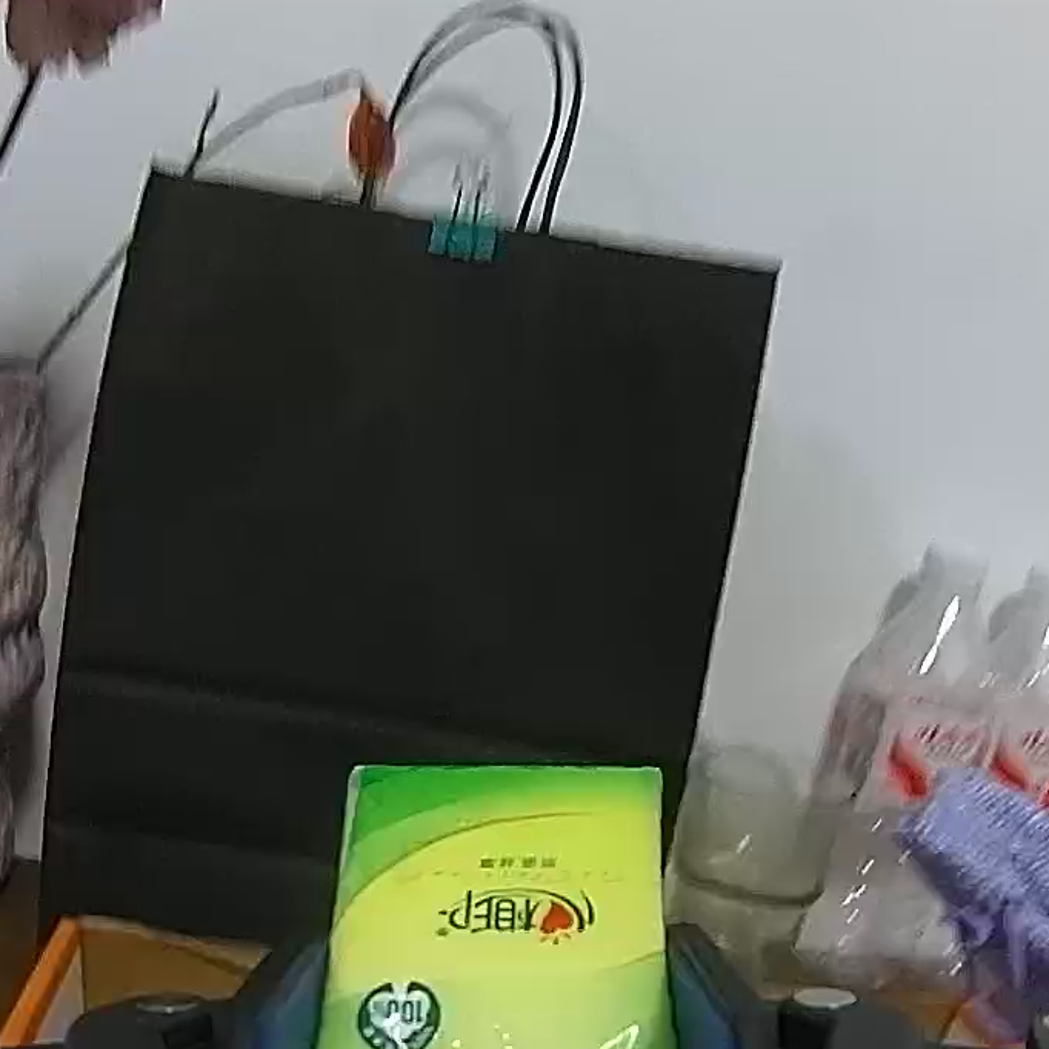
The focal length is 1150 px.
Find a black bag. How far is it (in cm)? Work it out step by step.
Pixel: (408, 499)
Endpoints: (78, 539), (710, 640)
Apparent size = sqrt((710 - 78)^2 + (640 - 539)^2) = 640 px
Real size ≈ 24.9 cm
Distance from the camera = focal length * real size / apparent size = 1150 * 24.9 / 640 = 44.7 cm
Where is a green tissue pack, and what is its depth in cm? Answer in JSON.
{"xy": [492, 951], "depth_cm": 14.3}
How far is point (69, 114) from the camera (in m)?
0.483
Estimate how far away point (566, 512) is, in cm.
43.8
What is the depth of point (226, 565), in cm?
43.7
